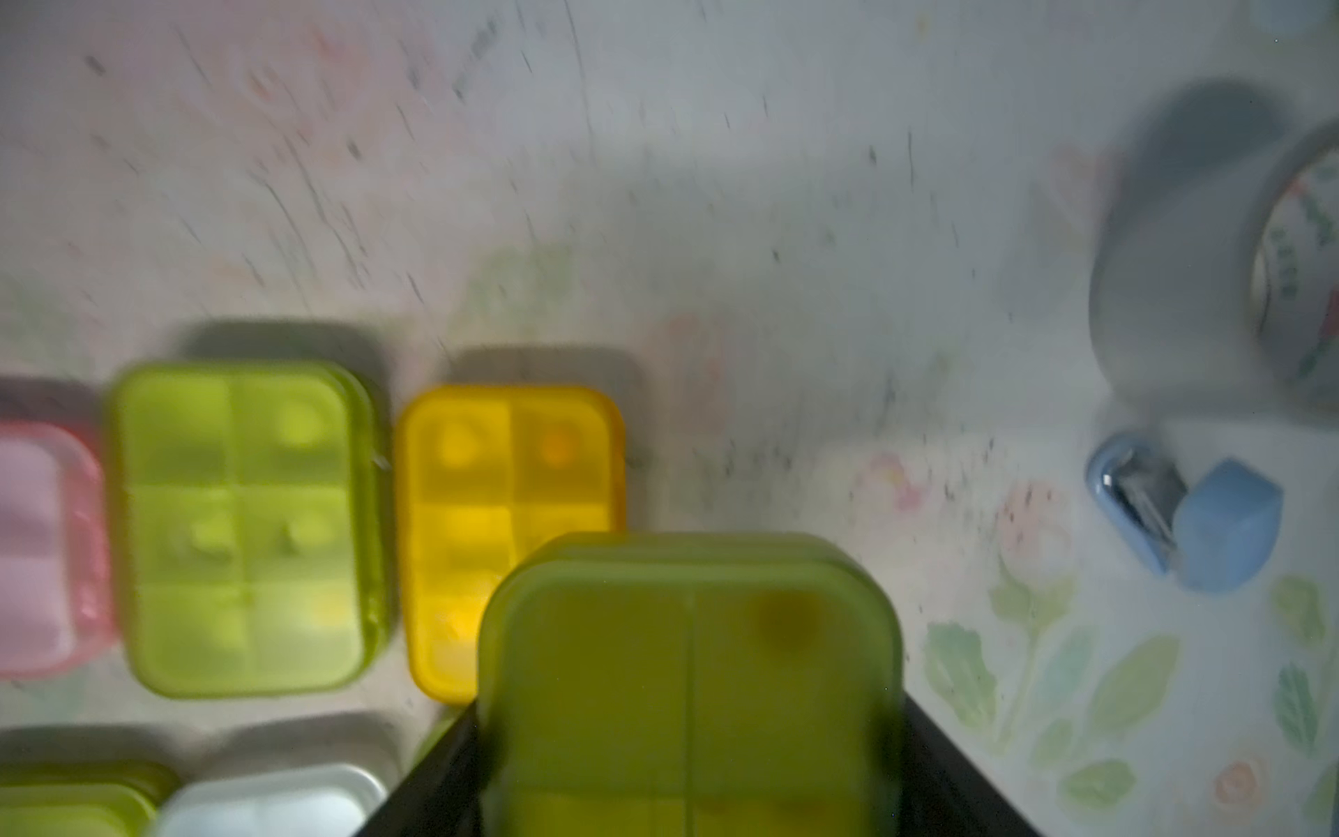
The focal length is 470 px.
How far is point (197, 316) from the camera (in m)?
0.156
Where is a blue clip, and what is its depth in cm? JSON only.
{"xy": [1188, 522], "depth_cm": 16.9}
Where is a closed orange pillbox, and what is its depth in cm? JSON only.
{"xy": [463, 522], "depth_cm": 14.9}
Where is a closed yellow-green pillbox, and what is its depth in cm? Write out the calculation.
Pixel: (689, 674)
Endpoints: (478, 684), (902, 684)
Apparent size = 902 - 478 = 424 px
True size ≈ 6.6 cm
Depth = focal length × true size / apparent size = 470 × 6.6 / 424 = 7.3 cm
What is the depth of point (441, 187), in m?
0.162
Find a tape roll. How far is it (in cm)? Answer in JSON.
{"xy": [1218, 289], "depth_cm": 17.0}
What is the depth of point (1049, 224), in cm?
18.8
